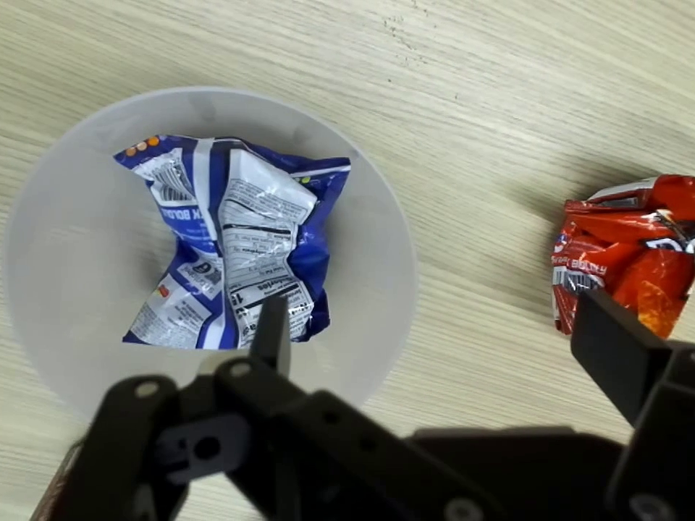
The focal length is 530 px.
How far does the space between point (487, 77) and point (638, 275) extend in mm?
151

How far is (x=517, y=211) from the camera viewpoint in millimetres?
356

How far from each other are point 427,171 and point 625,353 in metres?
0.22

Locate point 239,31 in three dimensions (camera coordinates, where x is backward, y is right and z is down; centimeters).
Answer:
(-29.8, -6.1, -13.1)

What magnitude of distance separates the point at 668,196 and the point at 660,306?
7.2 cm

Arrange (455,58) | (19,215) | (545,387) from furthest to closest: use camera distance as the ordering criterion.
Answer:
(545,387) > (455,58) > (19,215)

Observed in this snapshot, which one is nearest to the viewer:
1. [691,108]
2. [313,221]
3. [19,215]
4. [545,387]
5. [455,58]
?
[19,215]

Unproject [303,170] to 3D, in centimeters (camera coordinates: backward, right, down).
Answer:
(-28.6, -2.4, -4.9)

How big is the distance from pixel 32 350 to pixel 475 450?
0.828 feet

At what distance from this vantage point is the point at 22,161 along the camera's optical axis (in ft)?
1.01

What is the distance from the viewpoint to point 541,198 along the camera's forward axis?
0.35 metres

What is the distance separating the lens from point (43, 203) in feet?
0.81

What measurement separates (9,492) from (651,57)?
0.54m

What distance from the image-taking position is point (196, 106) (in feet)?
0.82

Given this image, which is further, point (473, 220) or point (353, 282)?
point (473, 220)

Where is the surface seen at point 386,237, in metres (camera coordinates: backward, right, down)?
(-0.291, 0.021, -0.013)

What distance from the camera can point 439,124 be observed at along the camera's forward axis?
33.0 centimetres

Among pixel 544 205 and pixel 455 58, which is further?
pixel 544 205

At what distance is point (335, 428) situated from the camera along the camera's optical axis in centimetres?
8.7

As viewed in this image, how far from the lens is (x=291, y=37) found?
0.30 m

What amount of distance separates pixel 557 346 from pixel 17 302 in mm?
350

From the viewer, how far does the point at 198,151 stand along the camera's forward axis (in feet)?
0.88

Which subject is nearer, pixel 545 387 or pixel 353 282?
pixel 353 282
